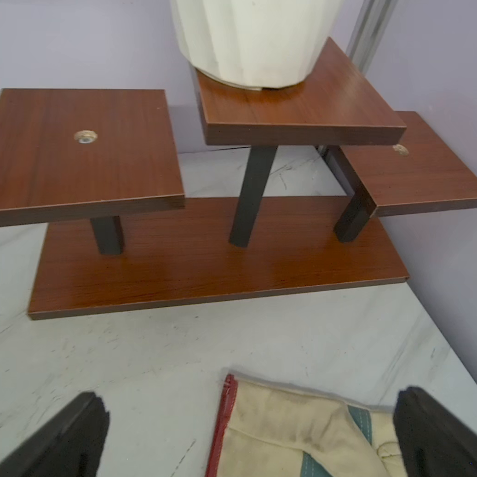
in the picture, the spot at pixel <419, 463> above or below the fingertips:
Below.
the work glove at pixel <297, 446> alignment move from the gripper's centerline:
Right 5 centimetres, down 21 centimetres.
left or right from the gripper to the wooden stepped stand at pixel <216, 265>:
Left.
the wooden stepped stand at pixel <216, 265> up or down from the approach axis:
Down.
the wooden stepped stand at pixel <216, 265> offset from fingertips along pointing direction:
27 centimetres.
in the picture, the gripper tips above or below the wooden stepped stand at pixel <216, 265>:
Below.
